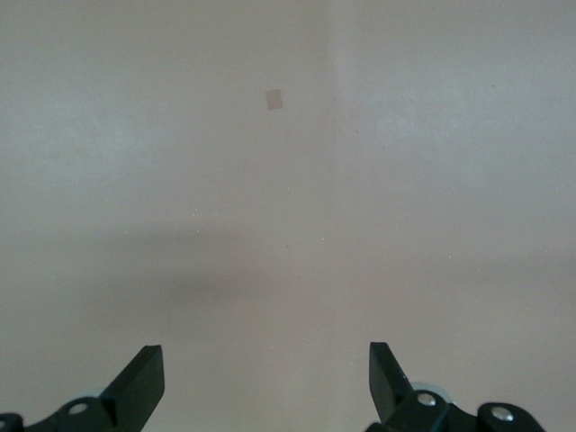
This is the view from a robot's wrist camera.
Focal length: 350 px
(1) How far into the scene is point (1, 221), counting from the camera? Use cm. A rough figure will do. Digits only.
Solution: 61
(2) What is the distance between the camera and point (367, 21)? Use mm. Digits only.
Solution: 533
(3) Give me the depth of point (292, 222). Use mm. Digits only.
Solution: 588
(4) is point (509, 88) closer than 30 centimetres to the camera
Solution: No.
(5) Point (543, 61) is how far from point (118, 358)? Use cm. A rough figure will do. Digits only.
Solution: 87
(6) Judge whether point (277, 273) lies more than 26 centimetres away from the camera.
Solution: Yes.
